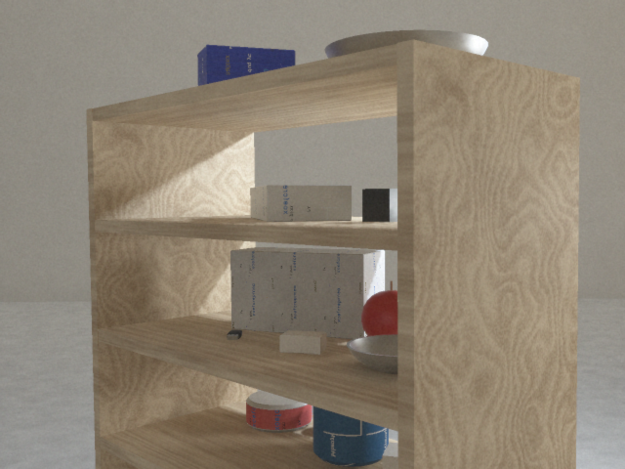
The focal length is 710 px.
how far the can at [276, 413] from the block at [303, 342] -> About 19.9 centimetres
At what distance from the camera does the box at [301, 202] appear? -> About 72.6 centimetres
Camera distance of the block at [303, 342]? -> About 72.0 centimetres
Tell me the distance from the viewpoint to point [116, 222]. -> About 82.4 centimetres
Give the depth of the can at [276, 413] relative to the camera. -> About 88.0 centimetres
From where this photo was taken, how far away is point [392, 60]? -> About 51.4 centimetres
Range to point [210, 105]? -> About 72.0 centimetres
